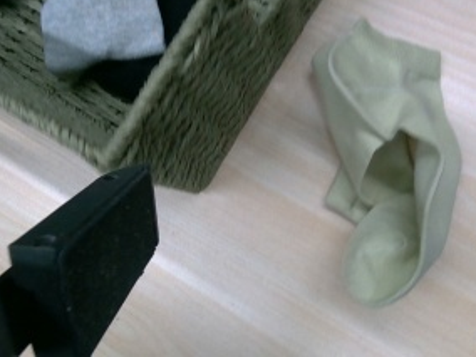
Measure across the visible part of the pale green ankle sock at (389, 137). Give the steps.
True size ~ 16.1 cm
Edge pixels: (379, 32), (405, 292)
Size in pixels = sqrt((405 - 379)**2 + (292 - 32)**2) = 261 px
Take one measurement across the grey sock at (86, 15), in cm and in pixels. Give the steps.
True size ~ 7.2 cm
Edge pixels: (42, 15), (160, 15)
Size in pixels = 160 - 42 = 118 px
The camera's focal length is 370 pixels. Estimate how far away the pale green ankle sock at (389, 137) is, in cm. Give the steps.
Depth = focal length * true size / size in pixels = 370 * 16.1 / 261 = 22.8 cm
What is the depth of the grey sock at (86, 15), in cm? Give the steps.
Depth = focal length * true size / size in pixels = 370 * 7.2 / 118 = 22.6 cm
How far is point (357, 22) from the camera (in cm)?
22.7
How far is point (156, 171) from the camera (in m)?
0.17
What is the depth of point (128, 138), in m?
0.13
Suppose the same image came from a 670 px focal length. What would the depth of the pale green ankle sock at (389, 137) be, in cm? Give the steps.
Depth = focal length * true size / size in pixels = 670 * 16.1 / 261 = 41.3 cm
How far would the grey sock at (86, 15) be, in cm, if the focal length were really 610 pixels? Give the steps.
Depth = focal length * true size / size in pixels = 610 * 7.2 / 118 = 37.2 cm
